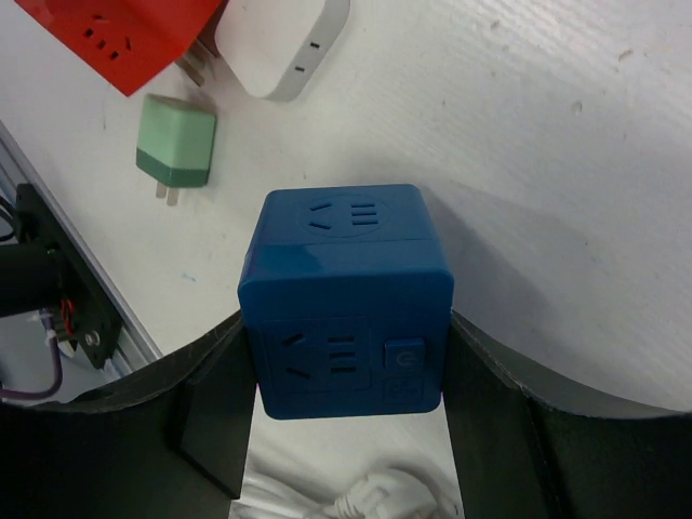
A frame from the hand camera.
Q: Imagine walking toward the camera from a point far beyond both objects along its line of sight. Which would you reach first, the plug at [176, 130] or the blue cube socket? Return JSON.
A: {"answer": "the plug"}
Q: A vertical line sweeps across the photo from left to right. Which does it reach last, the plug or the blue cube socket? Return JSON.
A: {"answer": "the blue cube socket"}
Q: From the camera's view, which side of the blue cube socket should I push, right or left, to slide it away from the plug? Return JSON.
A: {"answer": "left"}
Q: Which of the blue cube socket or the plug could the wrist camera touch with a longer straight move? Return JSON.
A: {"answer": "the plug"}
